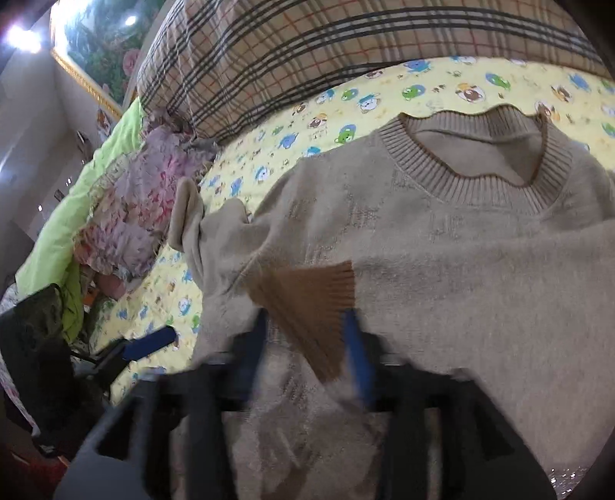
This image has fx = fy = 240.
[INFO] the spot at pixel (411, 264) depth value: 14 centimeters
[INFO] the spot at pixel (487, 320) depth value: 10 centimeters
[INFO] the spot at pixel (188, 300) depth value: 30 centimeters
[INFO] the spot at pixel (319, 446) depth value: 11 centimeters
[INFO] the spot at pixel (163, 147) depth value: 48 centimeters
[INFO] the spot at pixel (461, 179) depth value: 14 centimeters
